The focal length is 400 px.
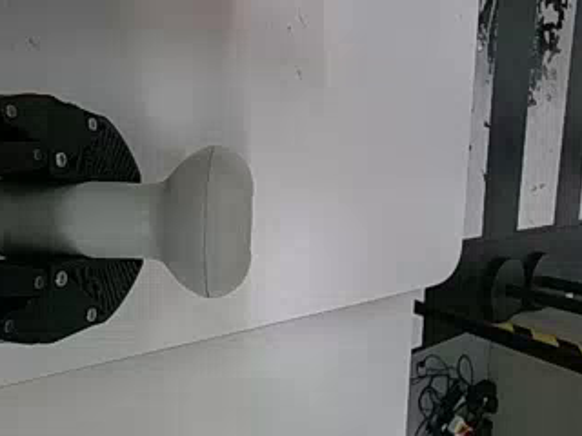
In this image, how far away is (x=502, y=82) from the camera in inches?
72.52

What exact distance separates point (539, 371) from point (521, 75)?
4.541 feet

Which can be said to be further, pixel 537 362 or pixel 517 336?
pixel 537 362

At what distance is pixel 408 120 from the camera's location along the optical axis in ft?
1.151

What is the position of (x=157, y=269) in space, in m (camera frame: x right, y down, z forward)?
(-0.081, 0.031, 0.235)

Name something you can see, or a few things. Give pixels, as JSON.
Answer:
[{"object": "scanner", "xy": [204, 222]}]

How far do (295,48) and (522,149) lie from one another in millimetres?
2093

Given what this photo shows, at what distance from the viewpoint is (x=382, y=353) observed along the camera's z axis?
0.428m

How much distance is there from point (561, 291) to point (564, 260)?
25.8 centimetres

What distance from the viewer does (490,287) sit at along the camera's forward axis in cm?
196.4

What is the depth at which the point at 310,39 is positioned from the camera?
281 millimetres

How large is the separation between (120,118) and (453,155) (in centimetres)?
31.1

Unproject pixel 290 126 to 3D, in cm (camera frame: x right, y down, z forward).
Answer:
(-0.1, -6.5, 28.0)

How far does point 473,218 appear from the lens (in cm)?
182.9

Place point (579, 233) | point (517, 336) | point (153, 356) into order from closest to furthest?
point (153, 356) < point (517, 336) < point (579, 233)

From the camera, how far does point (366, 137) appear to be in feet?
1.063

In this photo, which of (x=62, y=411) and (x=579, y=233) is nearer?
(x=62, y=411)

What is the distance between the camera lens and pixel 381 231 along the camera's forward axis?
34.6cm
